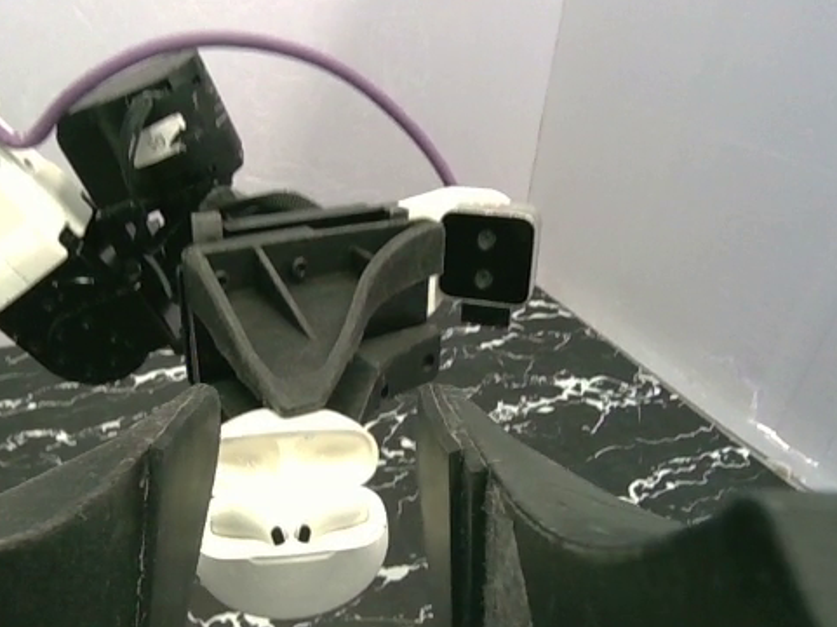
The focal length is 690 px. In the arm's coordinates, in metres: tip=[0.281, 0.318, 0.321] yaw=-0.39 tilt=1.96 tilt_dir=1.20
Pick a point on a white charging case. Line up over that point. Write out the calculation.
White charging case: at (293, 547)
Going straight down, the gripper lands at: (312, 508)
Error right in the picture ≈ -0.004 m
Error up in the picture ≈ -0.006 m
Picture right, in the arm's axes = (cos(yaw), sin(yaw)) = (cos(-0.39), sin(-0.39)) = (0.925, -0.380)
Picture up, in the arm's axes = (-sin(yaw), cos(yaw)) = (0.380, 0.925)
Move = error right · picture right + error up · picture up = -0.004 · (0.925, -0.380) + (-0.006) · (0.380, 0.925) = (-0.006, -0.004) m
New position = tip + move = (0.281, 0.318) + (-0.006, -0.004) = (0.275, 0.314) m
Distance to move = √((-0.006)² + (-0.004)²) = 0.007 m
Lined up before the move (within 0.02 m)? 0.007 < 0.02, so yes
